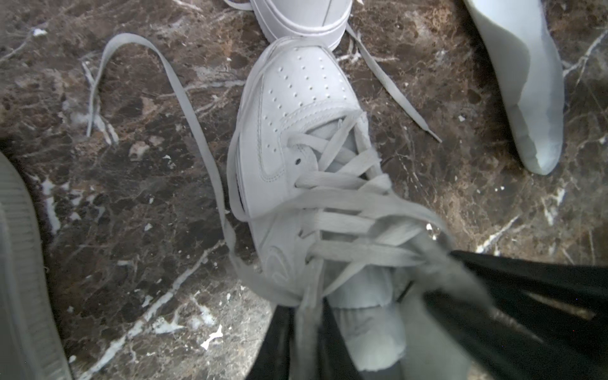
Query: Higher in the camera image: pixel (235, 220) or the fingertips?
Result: pixel (235, 220)
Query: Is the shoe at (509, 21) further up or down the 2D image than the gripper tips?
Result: up
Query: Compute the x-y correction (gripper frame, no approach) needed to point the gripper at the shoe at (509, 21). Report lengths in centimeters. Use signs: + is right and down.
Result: [21.6, -12.8]
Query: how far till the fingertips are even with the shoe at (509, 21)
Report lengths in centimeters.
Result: 20.1
